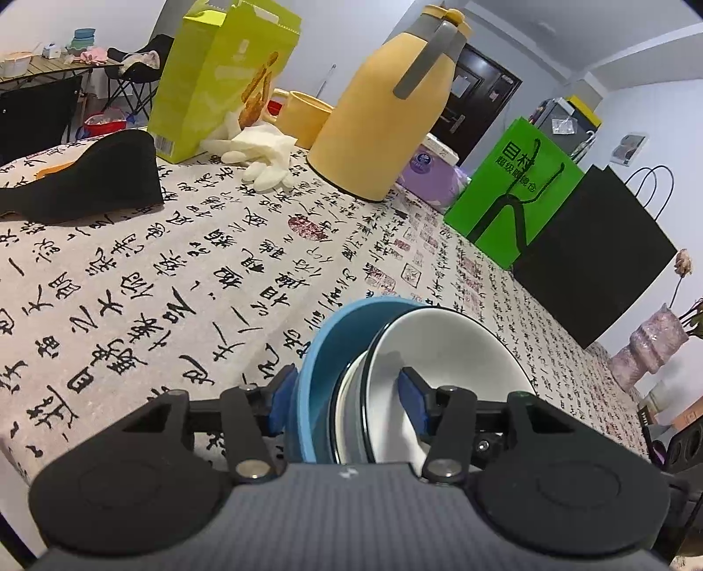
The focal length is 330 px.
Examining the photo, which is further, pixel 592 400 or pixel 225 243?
pixel 592 400

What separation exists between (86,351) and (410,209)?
538mm

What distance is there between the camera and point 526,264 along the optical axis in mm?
633

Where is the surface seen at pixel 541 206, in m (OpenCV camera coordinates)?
(0.391, -0.175, 0.571)

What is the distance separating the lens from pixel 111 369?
0.139 meters

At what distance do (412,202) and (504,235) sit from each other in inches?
8.27

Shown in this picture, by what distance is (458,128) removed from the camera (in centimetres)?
426.9

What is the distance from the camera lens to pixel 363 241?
1.275 ft

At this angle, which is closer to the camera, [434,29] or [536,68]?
[434,29]

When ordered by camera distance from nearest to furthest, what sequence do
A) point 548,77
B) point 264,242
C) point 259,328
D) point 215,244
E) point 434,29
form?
1. point 259,328
2. point 215,244
3. point 264,242
4. point 434,29
5. point 548,77

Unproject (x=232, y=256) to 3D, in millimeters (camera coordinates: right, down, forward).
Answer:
(-95, -29, 254)

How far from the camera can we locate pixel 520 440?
0.215 feet

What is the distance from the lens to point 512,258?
0.640 meters

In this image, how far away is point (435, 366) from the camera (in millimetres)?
167

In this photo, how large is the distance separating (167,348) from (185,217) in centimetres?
13.4

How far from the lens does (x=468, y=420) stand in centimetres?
8.0

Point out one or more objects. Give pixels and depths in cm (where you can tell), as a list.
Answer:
- worktop (132, 272): 18.8 cm
- green paper bag (514, 189): 57.8 cm
- yellow mug (303, 114): 49.7 cm
- lime-green snack box (211, 75): 25.4 cm
- black paper bag (602, 251): 54.4 cm
- blue bowl (334, 347)

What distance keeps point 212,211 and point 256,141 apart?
5.23 inches
